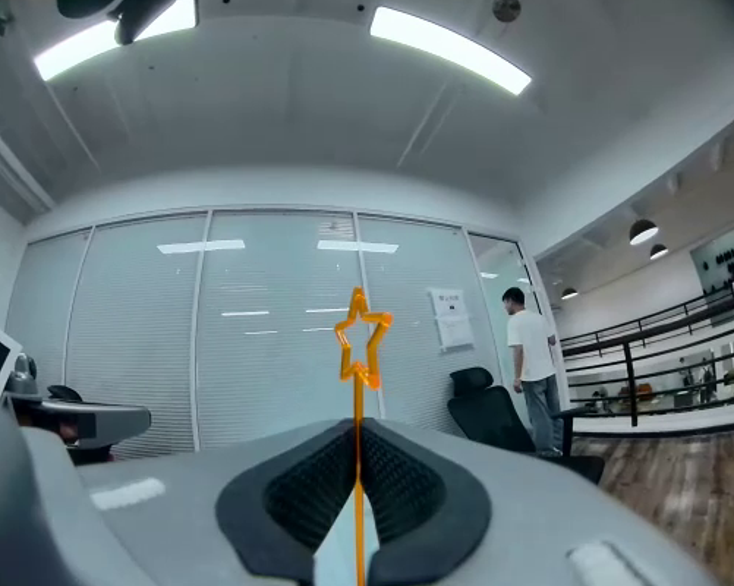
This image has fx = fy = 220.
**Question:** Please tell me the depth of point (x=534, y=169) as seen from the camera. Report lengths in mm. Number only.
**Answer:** 2231

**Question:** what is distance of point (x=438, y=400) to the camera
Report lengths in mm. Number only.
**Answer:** 1404

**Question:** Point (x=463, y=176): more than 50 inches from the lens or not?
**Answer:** yes

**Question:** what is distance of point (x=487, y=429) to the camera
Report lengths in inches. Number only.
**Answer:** 44.7

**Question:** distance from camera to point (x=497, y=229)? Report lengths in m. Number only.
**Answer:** 2.305

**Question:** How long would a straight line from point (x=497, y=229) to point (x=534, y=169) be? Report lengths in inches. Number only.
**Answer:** 40.1

